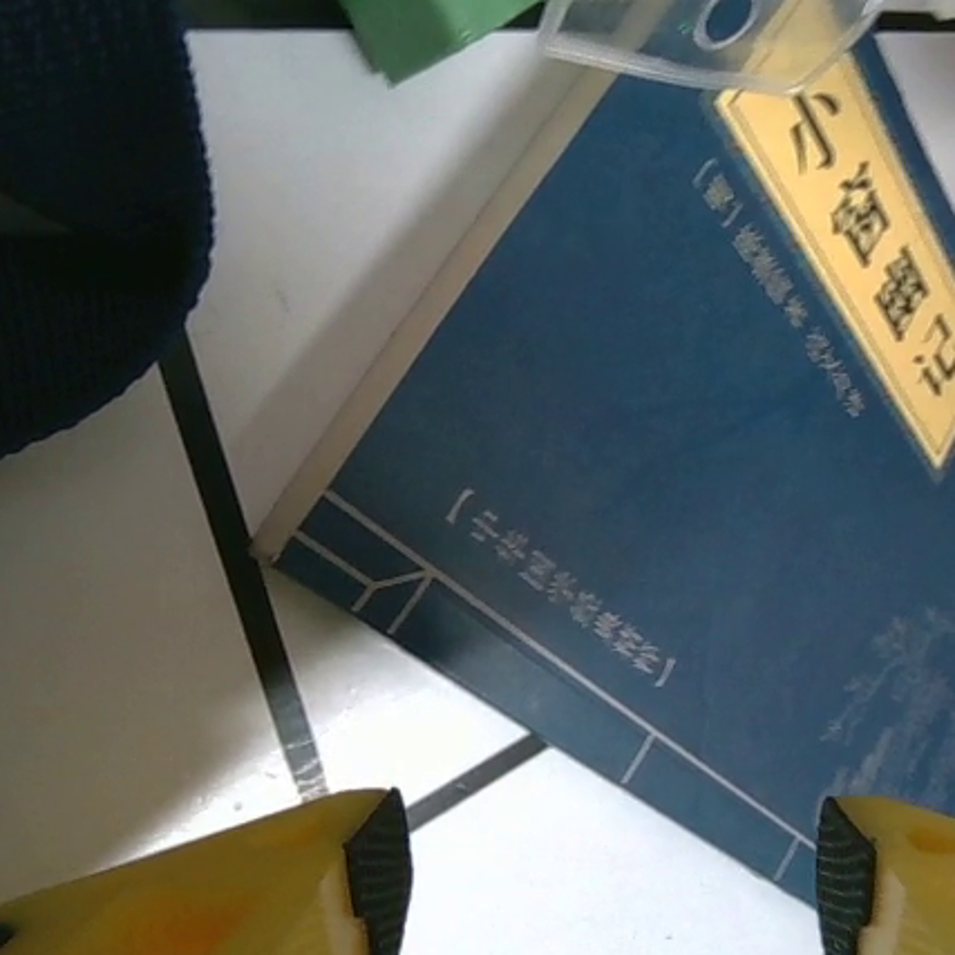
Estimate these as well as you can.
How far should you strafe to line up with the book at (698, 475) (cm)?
right: 1.4cm
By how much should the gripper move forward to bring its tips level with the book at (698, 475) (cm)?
5.8cm
